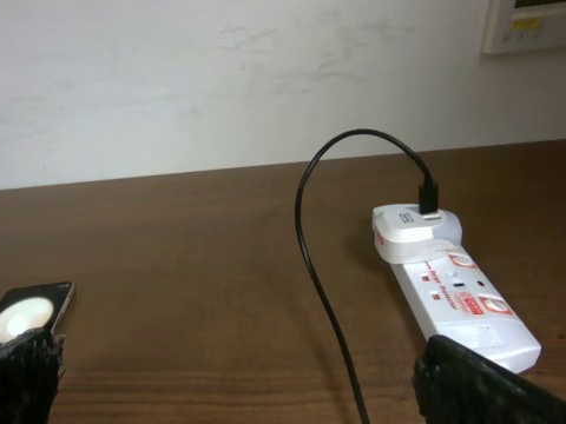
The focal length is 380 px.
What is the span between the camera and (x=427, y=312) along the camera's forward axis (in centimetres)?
30.2

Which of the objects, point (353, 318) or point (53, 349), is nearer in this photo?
point (53, 349)

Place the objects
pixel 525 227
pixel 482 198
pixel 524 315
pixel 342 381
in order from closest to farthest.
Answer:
1. pixel 342 381
2. pixel 524 315
3. pixel 525 227
4. pixel 482 198

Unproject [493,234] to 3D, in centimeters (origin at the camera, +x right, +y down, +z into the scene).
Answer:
(22.2, 2.4, 43.1)

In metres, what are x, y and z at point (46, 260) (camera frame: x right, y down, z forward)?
(-0.279, 0.058, 0.422)

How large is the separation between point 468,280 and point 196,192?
1.217 ft

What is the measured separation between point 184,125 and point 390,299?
15.82 inches

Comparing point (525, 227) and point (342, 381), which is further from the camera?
point (525, 227)

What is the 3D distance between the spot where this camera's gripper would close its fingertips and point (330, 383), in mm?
209

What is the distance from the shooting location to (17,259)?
425 mm

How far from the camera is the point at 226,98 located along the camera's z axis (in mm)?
570

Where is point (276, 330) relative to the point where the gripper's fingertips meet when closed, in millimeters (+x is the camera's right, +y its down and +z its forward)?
(4, 65, 228)

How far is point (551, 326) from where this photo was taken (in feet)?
1.047

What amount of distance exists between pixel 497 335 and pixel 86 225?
0.466m

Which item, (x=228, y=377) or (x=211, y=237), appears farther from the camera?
(x=211, y=237)

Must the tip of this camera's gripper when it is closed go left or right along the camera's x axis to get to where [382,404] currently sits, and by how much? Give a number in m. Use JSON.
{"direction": "right", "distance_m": 0.076}

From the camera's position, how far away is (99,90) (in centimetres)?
54.5

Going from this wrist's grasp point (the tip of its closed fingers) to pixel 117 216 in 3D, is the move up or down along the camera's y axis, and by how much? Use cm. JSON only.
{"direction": "up", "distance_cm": 2.9}

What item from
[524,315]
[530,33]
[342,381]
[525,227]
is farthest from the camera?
[530,33]

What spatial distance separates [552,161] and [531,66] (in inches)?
5.60

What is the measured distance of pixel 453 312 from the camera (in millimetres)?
298

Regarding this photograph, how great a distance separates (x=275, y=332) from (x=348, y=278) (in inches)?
3.83

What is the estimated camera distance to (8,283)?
0.388 meters

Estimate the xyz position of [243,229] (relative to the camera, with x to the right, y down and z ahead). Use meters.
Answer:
(-0.049, 0.021, 0.463)

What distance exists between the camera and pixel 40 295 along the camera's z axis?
1.186 feet

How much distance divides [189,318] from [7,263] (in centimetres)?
25.9

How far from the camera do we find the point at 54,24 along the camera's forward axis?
495 mm
